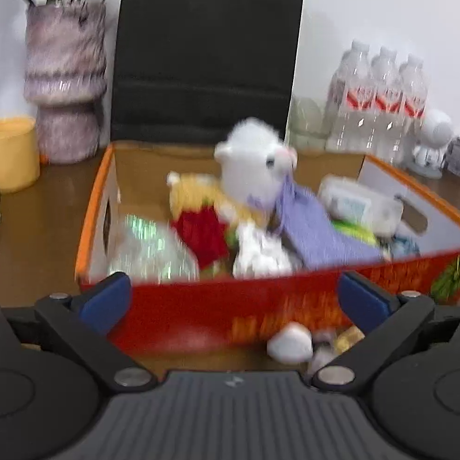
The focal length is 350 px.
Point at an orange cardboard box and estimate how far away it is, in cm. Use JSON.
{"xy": [275, 304], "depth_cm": 20.5}
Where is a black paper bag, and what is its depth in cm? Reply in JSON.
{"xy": [209, 50], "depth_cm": 45.1}
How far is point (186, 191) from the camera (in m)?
0.33
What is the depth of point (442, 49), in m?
0.59
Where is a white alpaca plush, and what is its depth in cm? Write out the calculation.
Pixel: (256, 167)
Opposite edges: (232, 199), (271, 127)
Size in the image = sqrt((271 - 232)**2 + (199 - 127)**2) = 82 px
Actual size ~ 7.1 cm
Depth = focal length * actual size / size in the image = 350 * 7.1 / 82 = 30.3 cm
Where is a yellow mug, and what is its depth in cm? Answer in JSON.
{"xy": [2, 155], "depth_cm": 36.5}
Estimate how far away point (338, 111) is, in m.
0.58
